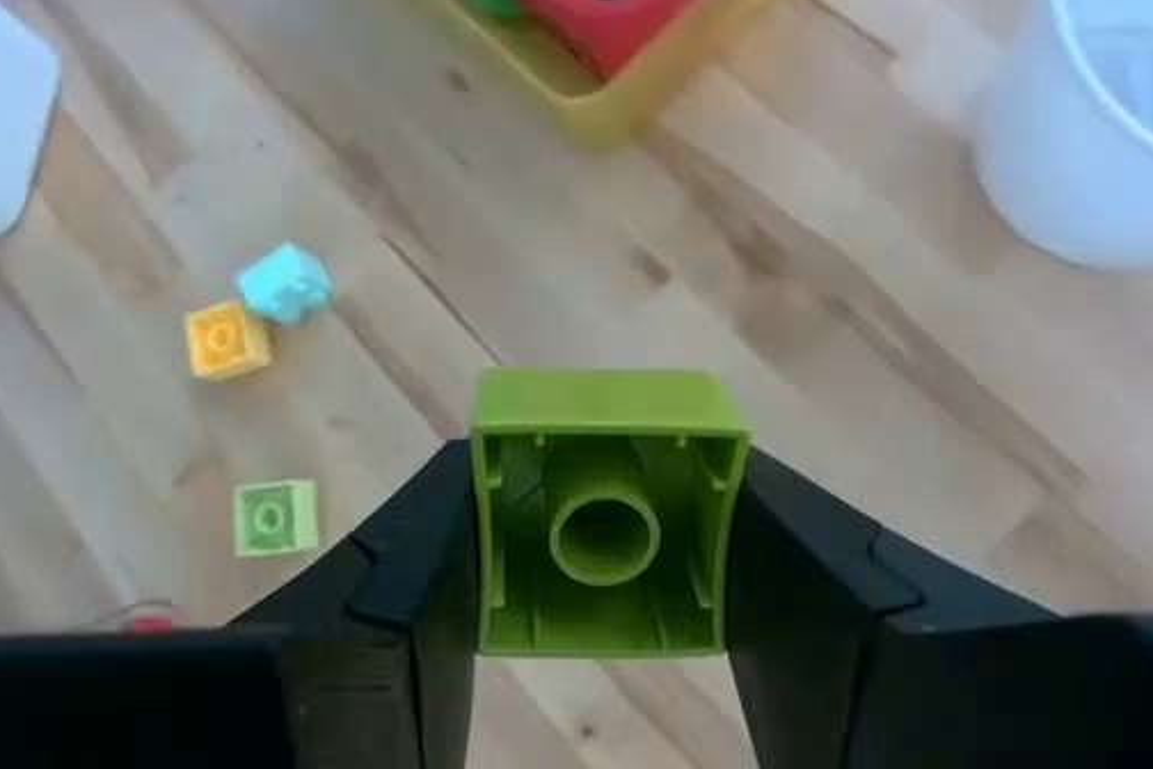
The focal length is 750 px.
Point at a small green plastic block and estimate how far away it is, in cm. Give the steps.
Pixel: (275, 506)
Edges: (233, 522), (315, 514)
Span in pixels = √((315 − 233)² + (522 − 514)²) = 82 px
Real span ≈ 3.9 cm
Distance from the camera = focal length × real span / span in pixels = 750 × 3.9 / 82 = 35.7 cm
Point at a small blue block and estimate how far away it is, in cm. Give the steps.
Pixel: (287, 287)
Edges: (266, 258), (303, 313)
Span in pixels = √((303 − 266)² + (313 − 258)²) = 66 px
Real span ≈ 3.2 cm
Distance from the camera = focal length × real span / span in pixels = 750 × 3.2 / 66 = 36.4 cm
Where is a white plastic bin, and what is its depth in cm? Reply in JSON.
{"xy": [1124, 117], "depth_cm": 21.0}
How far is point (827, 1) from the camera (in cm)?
35.3
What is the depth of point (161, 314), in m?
0.399
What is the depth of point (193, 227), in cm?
40.5
